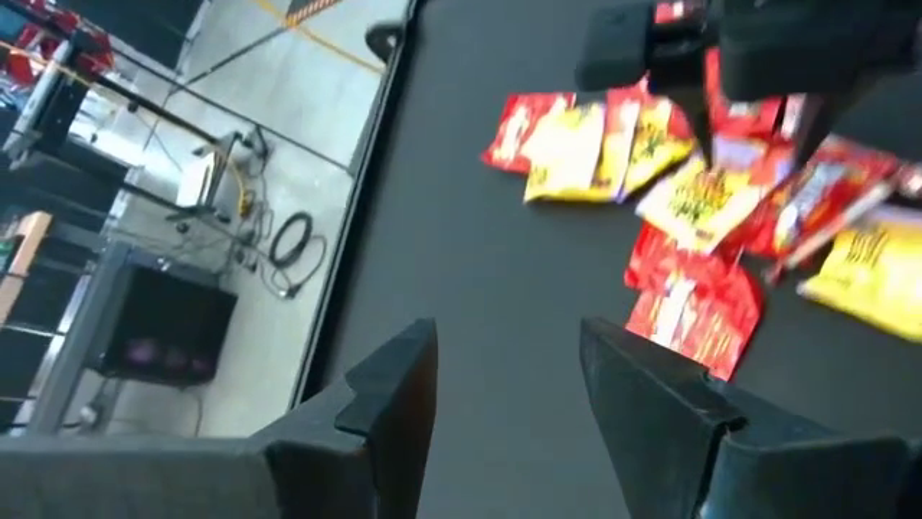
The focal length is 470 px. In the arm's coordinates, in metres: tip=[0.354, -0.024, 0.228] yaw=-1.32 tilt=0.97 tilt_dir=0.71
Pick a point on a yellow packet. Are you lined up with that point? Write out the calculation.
Yellow packet: at (866, 283)
Going straight down, the gripper lands at: (690, 443)
Error right in the picture: about 0.108 m
Error up in the picture: about 0.072 m
Picture right, in the arm's axes = (cos(yaw), sin(yaw)) = (cos(-1.32), sin(-1.32)) = (0.248, -0.969)
Picture up, in the arm's axes = (-sin(yaw), cos(yaw)) = (0.969, 0.248)
Move = error right * picture right + error up * picture up = 0.108 * (0.248, -0.969) + 0.072 * (0.969, 0.248) = (0.097, -0.087) m
New position = tip + move = (0.354, -0.024) + (0.097, -0.087) = (0.451, -0.111) m
Distance to move = sqrt(0.097^2 + (-0.087)^2) = 0.130 m
Lined up (within 0.02 m)? 0.130 >= 0.02, so no
